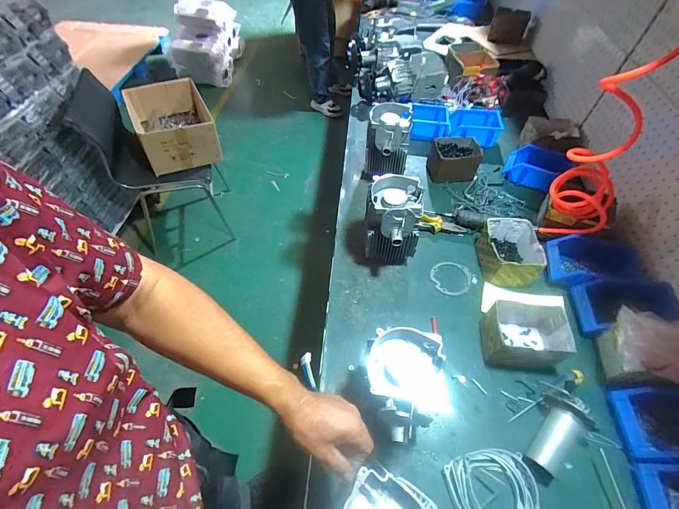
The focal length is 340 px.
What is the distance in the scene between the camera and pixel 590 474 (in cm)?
61.3

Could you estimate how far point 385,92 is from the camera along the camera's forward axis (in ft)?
4.55

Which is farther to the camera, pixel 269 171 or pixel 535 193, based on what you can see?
pixel 269 171

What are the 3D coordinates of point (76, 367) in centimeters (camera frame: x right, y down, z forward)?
(-17.3, 7.4, 22.3)

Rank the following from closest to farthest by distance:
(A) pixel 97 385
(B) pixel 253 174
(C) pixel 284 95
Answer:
(A) pixel 97 385
(B) pixel 253 174
(C) pixel 284 95

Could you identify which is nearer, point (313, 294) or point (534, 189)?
point (534, 189)

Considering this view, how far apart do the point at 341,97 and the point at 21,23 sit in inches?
68.95

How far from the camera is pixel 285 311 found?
5.388 ft

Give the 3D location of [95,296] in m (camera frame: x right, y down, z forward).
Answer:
(-0.217, 0.038, 0.300)

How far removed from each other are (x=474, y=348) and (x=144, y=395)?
651mm

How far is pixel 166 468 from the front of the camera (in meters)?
0.31

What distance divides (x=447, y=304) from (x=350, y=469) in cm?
47.5

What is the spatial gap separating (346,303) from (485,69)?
1163mm

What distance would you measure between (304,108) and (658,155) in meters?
2.20

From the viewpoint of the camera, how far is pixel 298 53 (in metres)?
2.39

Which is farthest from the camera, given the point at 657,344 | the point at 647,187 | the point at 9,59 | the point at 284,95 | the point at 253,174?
the point at 284,95

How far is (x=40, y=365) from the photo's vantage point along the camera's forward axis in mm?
202

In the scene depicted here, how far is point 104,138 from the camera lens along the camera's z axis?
1488mm

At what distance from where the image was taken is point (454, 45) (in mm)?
1509

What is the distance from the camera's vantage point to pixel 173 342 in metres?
0.39

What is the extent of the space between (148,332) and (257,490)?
1.05m

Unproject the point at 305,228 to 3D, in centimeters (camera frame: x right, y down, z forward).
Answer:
(-18.9, -14.5, 187.0)
